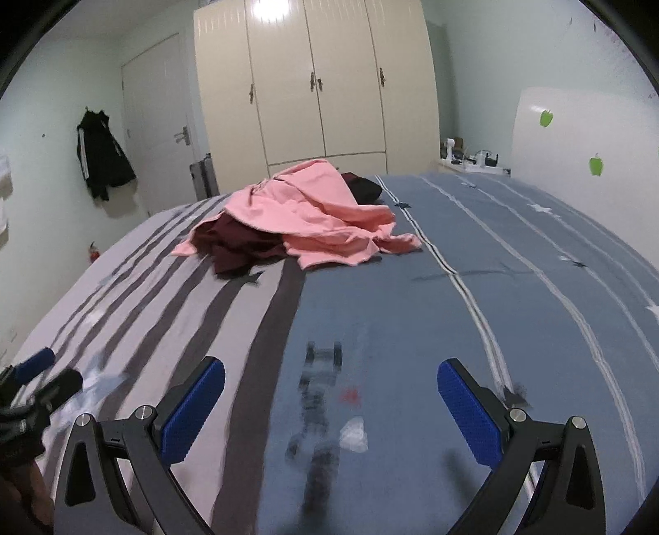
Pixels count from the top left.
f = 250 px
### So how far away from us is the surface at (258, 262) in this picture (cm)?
46.7 cm

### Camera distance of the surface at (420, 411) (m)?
0.205 m

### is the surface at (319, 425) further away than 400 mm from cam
No

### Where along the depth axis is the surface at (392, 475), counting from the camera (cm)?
16.1 cm

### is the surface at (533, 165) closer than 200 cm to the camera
Yes

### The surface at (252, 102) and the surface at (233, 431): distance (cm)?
184.4 cm

